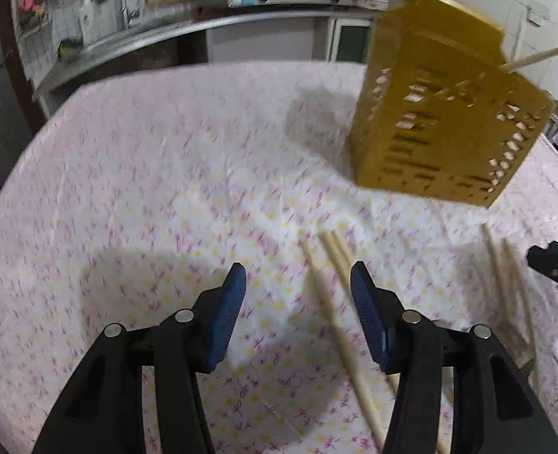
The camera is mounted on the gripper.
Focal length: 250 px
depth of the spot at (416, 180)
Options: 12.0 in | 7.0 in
7.0 in
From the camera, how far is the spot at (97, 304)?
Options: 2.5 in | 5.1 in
5.1 in
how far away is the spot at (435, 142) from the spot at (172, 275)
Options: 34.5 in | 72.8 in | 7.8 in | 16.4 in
7.8 in
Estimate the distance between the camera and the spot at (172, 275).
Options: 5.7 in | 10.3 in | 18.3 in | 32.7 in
5.7 in
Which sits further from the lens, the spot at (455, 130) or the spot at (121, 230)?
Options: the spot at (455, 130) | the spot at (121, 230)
the spot at (121, 230)
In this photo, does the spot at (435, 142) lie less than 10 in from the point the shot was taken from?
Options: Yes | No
Yes
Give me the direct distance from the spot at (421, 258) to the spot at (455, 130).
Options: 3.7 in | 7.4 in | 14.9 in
3.7 in
